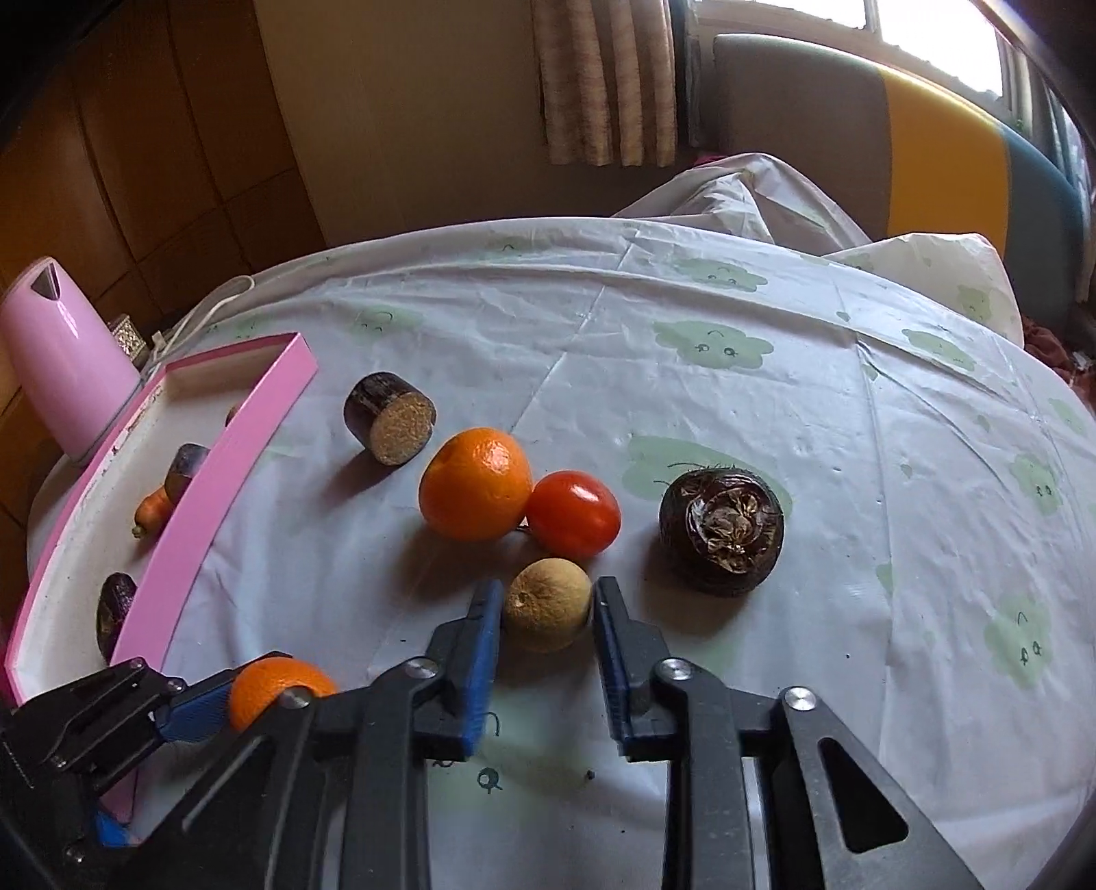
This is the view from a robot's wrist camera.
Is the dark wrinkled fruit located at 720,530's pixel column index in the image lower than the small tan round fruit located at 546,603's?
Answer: no
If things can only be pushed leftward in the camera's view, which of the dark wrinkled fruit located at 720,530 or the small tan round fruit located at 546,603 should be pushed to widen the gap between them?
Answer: the small tan round fruit
